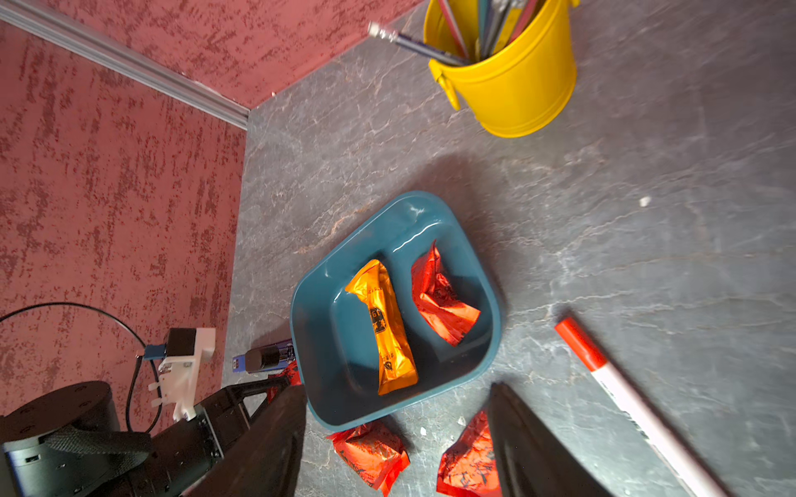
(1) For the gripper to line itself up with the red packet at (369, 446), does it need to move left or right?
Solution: Left
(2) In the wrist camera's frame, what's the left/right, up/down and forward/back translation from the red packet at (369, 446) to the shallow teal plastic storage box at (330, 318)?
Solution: Left by 6.1 cm, up by 10.4 cm and forward by 9.1 cm
